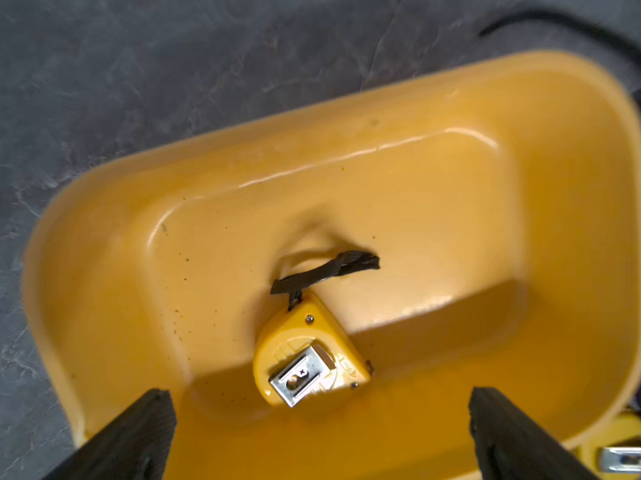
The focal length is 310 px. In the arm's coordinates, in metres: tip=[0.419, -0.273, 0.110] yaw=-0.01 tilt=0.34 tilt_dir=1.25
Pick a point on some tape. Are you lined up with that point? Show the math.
Tape: pixel (308, 358)
Where the gripper would land: (299, 319)
Offset right in the image ≈ 0.004 m
Offset up in the image ≈ -0.019 m
Image right, in the arm's axes = (cos(yaw), sin(yaw)) = (cos(-0.01), sin(-0.01)) = (1.000, -0.010)
Image up, in the arm's axes = (-sin(yaw), cos(yaw)) = (0.010, 1.000)
Move = offset right × image right + offset up × image up = 0.004 × (1.000, -0.010) + (-0.019) × (0.010, 1.000) = (0.004, -0.019) m
New position = tip + move = (0.419, -0.273) + (0.004, -0.019) = (0.423, -0.292) m
Length of the move = √(0.004² + (-0.019)²) = 0.019 m
Lined up (within 0.02 m)? 0.019 < 0.02, so yes
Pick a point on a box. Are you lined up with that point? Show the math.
Box: pixel (562, 205)
Where the gripper would land: (299, 319)
Offset right in the image ≈ 0.140 m
Offset up in the image ≈ 0.055 m
Image right, in the arm's axes = (cos(yaw), sin(yaw)) = (cos(-0.01), sin(-0.01)) = (1.000, -0.010)
Image up, in the arm's axes = (-sin(yaw), cos(yaw)) = (0.010, 1.000)
Move = offset right × image right + offset up × image up = 0.140 × (1.000, -0.010) + 0.055 × (0.010, 1.000) = (0.141, 0.054) m
New position = tip + move = (0.419, -0.273) + (0.141, 0.054) = (0.560, -0.219) m
Length of the move = √(0.141² + 0.054²) = 0.151 m
Lined up (within 0.02 m)? 0.151 ≥ 0.02, so no
